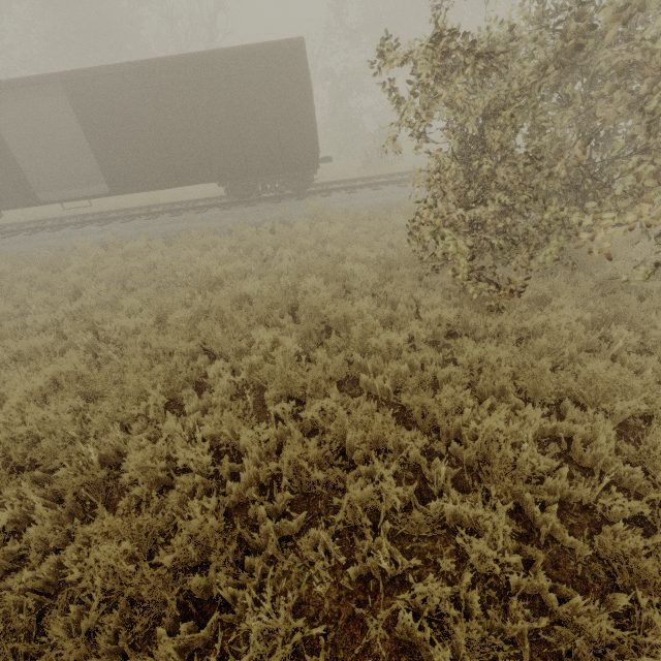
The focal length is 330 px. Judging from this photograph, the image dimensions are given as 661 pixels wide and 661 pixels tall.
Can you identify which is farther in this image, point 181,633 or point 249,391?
point 249,391

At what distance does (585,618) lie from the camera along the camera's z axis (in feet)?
8.22

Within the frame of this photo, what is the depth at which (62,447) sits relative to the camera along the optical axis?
14.2ft

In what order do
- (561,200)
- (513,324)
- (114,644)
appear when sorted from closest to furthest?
(114,644) → (513,324) → (561,200)

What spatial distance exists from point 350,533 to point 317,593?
23.2 inches

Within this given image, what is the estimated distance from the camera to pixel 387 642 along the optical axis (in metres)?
2.66

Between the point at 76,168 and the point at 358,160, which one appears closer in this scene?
the point at 76,168

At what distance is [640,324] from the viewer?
5.19m

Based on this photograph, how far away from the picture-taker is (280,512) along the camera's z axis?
359 cm

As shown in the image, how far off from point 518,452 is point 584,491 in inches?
23.7

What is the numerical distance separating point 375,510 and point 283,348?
2984mm

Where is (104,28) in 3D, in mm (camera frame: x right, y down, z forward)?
(-14894, -19938, 21812)

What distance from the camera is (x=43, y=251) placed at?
468 inches

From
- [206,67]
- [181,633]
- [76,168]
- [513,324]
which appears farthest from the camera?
[76,168]

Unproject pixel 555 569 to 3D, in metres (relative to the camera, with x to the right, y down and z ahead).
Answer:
(2.00, 2.12, 2.94)

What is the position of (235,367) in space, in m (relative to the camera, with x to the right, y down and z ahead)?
(-1.57, 0.61, 5.49)

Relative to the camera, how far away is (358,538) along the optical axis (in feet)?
10.9

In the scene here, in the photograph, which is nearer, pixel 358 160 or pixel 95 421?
pixel 95 421

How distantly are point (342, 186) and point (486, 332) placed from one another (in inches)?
401

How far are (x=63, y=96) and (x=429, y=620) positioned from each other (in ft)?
65.3

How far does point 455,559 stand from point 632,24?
21.9 feet

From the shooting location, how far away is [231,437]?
13.8 ft

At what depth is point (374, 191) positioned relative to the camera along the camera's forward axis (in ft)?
43.2
